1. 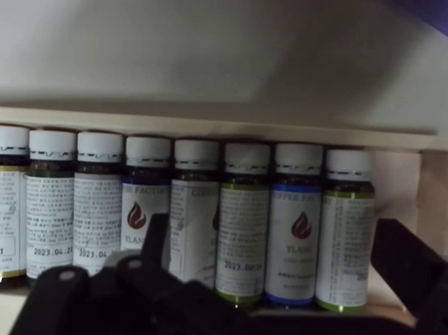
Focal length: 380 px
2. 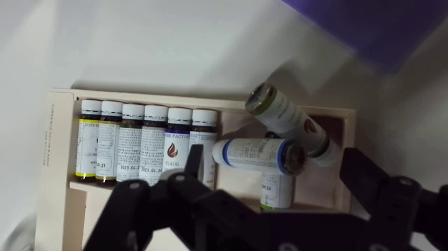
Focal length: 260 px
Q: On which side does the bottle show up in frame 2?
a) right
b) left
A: b
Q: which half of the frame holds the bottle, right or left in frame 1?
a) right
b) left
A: a
